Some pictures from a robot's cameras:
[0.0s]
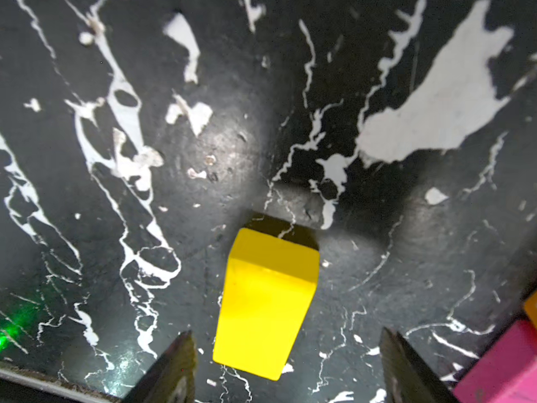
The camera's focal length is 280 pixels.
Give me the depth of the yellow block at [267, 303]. 9.8 cm
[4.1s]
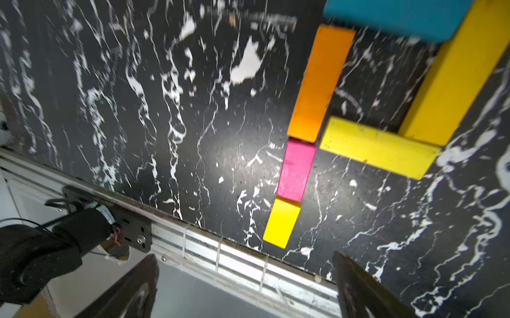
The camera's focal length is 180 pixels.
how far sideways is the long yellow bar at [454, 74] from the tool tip 15.0 cm right
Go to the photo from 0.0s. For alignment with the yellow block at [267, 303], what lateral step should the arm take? 0.9 cm left
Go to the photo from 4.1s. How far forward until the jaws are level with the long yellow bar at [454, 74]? 8.1 cm
